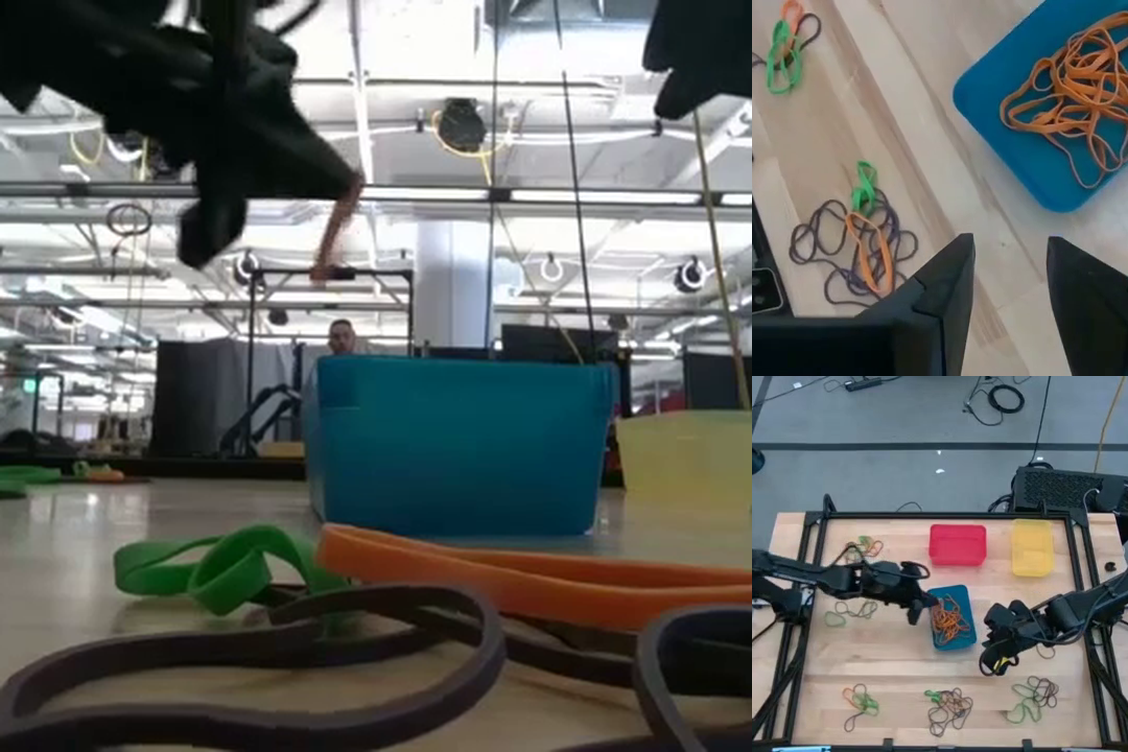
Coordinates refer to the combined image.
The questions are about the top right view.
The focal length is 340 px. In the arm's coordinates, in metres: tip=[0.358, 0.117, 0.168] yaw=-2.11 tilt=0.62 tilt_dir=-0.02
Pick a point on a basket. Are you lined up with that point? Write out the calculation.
Basket: at (1126, 94)
Going straight down, the gripper lands at: (1067, 246)
Offset right in the picture ≈ 0.050 m
Offset up in the picture ≈ 0.115 m
Picture right, in the arm's axes = (cos(yaw), sin(yaw)) = (cos(-2.11), sin(-2.11)) = (-0.513, -0.858)
Picture up, in the arm's axes = (-sin(yaw), cos(yaw)) = (0.858, -0.513)
Move = offset right · picture right + offset up · picture up = 0.050 · (-0.513, -0.858) + 0.115 · (0.858, -0.513) = (0.073, -0.102) m
New position = tip + move = (0.358, 0.117) + (0.073, -0.102) = (0.431, 0.015) m
Distance to move = √(0.073² + (-0.102)²) = 0.125 m
Lined up (within 0.02 m)? 0.125 ≥ 0.02, so no
